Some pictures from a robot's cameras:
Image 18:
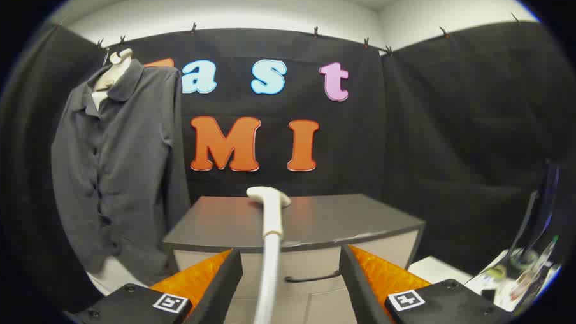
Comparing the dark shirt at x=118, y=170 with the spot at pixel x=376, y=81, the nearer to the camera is the dark shirt at x=118, y=170.
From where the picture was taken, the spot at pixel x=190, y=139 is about 1.110 m away.
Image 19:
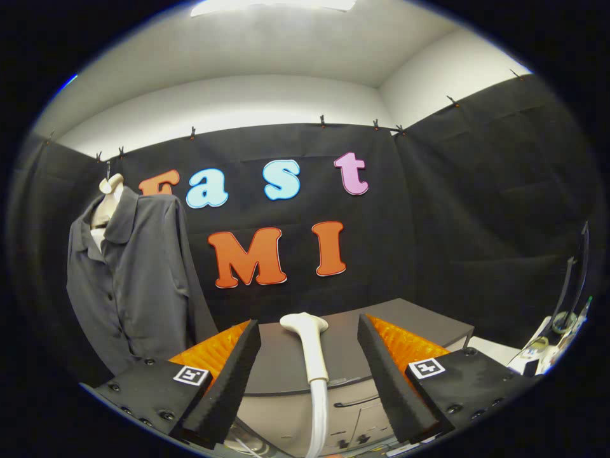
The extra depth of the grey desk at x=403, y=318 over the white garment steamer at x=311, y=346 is 0.142 m.
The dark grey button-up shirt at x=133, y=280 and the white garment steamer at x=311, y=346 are 0.433 m apart.
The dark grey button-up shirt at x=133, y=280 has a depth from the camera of 0.344 m.
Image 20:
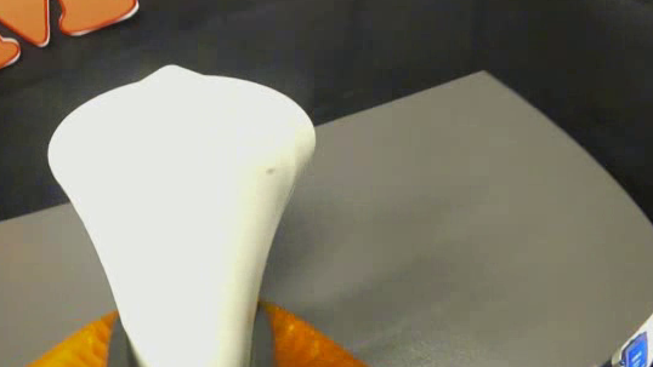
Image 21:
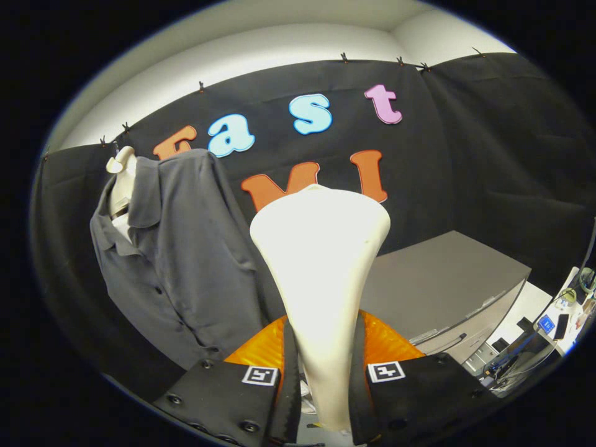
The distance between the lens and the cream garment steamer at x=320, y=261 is 0.113 m.
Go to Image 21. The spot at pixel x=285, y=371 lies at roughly 0.065 m from the camera.
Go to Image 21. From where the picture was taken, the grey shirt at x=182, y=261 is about 0.343 m away.
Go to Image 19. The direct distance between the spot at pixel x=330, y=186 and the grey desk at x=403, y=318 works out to 0.905 m.
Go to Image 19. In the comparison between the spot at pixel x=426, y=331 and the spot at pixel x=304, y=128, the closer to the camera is the spot at pixel x=426, y=331.
